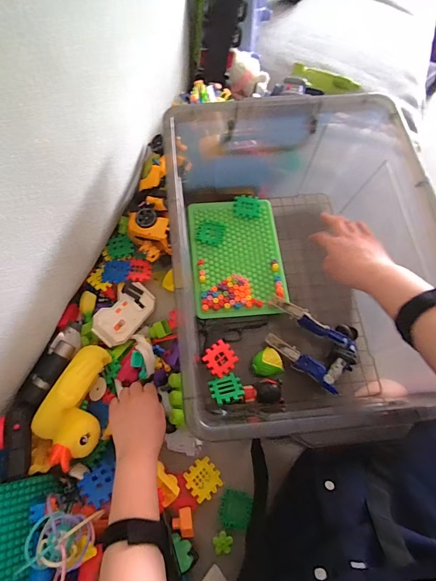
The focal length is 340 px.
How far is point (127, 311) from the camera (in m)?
0.61
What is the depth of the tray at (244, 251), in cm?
67.6
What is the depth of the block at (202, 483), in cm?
54.8
